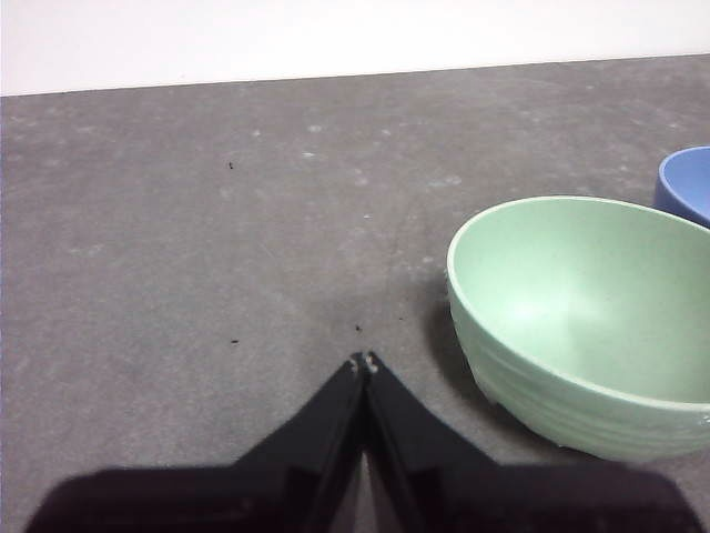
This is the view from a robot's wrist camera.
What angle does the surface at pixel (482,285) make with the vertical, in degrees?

approximately 21°

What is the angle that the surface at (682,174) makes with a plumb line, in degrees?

approximately 23°

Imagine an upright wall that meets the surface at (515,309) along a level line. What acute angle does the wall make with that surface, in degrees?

approximately 41°

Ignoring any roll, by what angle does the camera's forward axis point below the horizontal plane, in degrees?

approximately 37°

